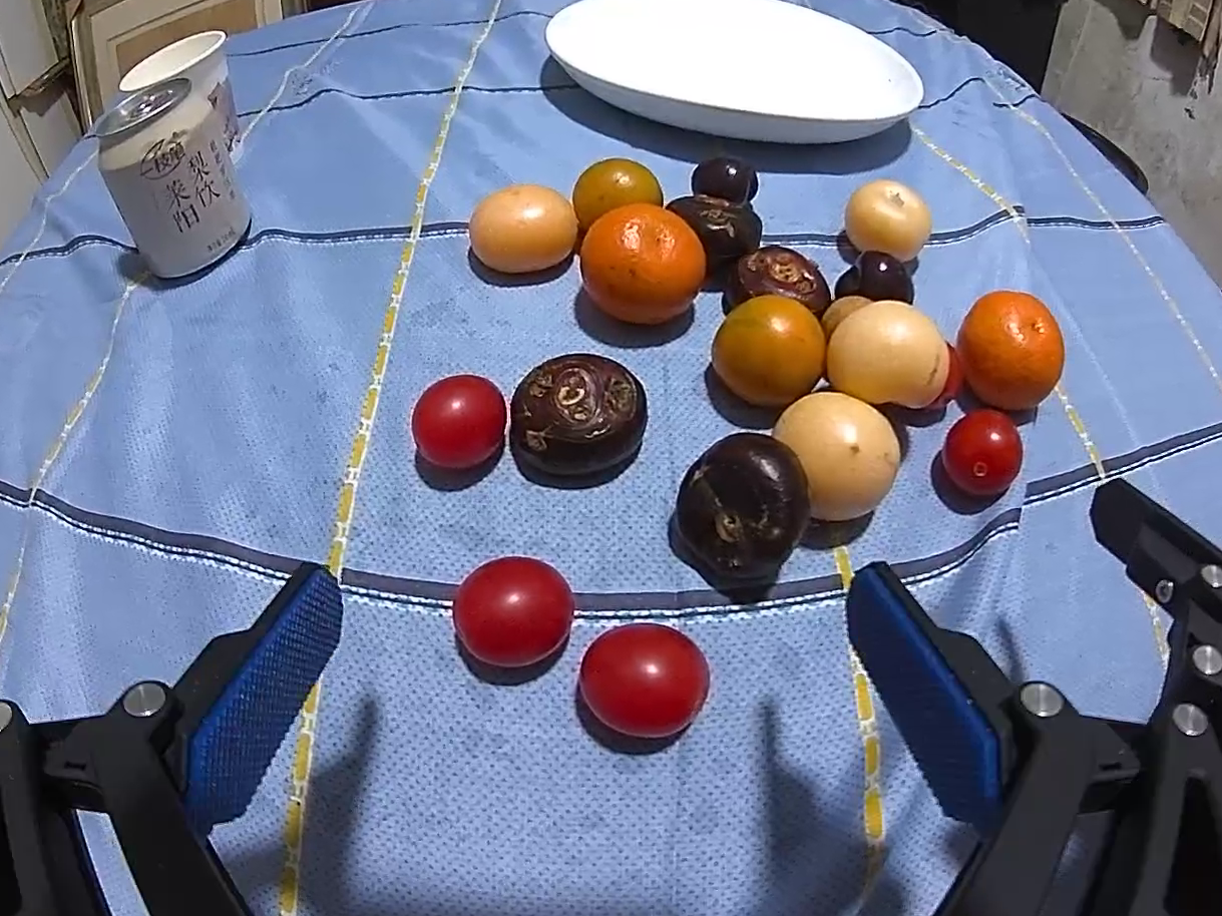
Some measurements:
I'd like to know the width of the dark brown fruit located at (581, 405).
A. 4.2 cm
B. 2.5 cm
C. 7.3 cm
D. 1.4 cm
A.

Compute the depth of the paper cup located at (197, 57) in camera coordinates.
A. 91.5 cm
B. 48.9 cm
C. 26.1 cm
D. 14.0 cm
C.

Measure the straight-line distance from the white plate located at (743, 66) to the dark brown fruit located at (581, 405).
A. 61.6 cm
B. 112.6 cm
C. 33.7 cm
C.

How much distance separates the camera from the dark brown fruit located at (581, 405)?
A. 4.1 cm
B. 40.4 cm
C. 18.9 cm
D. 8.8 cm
C.

